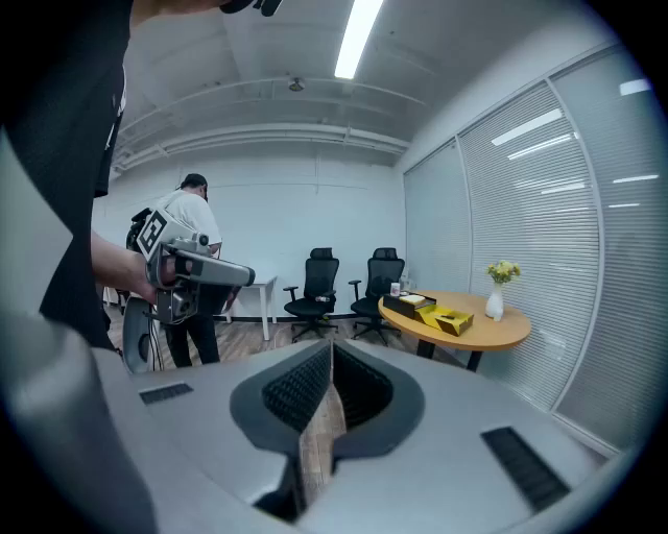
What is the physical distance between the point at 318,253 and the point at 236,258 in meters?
1.261

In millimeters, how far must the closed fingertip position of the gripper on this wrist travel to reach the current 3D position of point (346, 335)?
2058

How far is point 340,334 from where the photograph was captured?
1.980 m

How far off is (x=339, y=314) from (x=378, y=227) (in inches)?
59.72

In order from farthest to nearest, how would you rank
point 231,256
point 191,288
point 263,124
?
point 231,256, point 263,124, point 191,288

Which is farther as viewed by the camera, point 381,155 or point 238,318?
point 381,155

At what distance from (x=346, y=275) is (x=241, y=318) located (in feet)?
5.848

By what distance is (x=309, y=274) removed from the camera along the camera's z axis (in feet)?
7.128

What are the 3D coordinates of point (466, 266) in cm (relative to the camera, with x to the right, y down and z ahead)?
(130.2, 3.6, 130.3)

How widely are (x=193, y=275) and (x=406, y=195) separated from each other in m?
2.699

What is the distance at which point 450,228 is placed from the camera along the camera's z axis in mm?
1485

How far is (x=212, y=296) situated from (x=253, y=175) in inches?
104.41

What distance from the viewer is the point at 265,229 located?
2.205m

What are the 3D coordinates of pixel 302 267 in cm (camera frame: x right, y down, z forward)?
(-49.1, 6.9, 230.3)

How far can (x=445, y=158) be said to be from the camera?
55.54 inches

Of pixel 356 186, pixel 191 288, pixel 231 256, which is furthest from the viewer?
pixel 356 186

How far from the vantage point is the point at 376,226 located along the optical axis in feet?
8.038

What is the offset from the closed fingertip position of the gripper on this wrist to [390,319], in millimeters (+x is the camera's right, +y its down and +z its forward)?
(297, 244, 663)

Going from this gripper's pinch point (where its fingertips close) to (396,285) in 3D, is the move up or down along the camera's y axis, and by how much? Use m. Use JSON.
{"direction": "down", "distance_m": 0.085}

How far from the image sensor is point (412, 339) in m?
1.768

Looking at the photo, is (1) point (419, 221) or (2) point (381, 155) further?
(2) point (381, 155)

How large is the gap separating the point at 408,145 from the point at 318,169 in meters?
1.466

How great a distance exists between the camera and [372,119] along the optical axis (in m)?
2.089

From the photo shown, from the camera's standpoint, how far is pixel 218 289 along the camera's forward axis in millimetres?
203

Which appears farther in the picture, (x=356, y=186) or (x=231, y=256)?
(x=356, y=186)

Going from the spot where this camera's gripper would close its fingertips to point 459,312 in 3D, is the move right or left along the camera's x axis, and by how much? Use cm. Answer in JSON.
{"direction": "right", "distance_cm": 66.8}

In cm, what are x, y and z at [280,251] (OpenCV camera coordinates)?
(-81.2, -16.3, 224.9)
